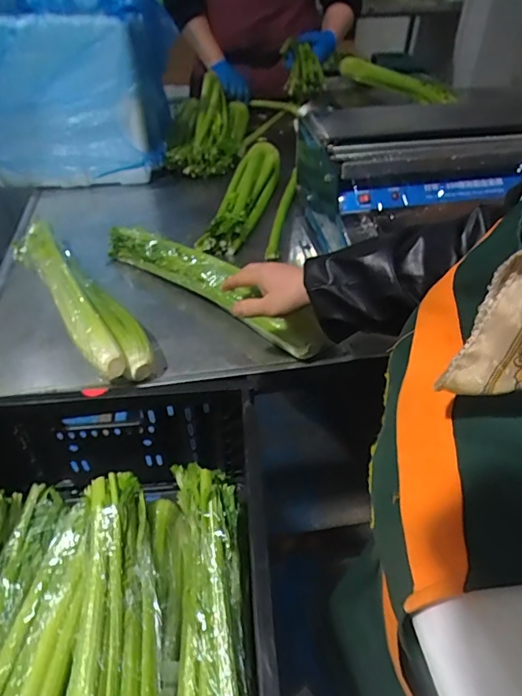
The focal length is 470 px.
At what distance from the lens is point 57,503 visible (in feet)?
1.868

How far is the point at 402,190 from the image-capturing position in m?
0.755

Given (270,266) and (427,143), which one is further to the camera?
(427,143)

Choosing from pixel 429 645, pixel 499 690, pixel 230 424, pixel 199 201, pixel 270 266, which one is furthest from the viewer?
pixel 199 201

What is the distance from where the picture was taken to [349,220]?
0.750 m

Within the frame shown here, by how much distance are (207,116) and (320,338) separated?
2.633 ft

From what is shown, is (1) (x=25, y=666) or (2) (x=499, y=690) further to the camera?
(1) (x=25, y=666)

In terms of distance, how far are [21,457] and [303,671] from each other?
0.817 m

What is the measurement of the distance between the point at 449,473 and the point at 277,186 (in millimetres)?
917

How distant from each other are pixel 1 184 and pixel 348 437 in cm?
120.2

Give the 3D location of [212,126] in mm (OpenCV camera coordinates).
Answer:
(-119, -543, 1158)

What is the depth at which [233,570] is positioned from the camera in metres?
0.493

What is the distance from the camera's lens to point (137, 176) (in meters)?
1.038

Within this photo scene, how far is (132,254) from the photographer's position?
791mm

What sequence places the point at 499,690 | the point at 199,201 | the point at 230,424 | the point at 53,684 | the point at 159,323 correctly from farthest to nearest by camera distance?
the point at 199,201 > the point at 159,323 > the point at 230,424 > the point at 53,684 > the point at 499,690

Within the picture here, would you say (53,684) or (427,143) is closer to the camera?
(53,684)

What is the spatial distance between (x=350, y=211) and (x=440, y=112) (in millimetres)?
757

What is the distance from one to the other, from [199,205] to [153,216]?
10.2 centimetres

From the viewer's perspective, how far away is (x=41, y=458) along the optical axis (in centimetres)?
64.0

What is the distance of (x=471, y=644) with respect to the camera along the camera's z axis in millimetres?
196

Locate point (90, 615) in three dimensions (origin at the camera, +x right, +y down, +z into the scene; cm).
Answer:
(-15.9, 24.9, 44.0)

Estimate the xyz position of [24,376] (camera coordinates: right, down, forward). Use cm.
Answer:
(-31.7, 3.8, 63.2)

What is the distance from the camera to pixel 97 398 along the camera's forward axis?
1.934 ft
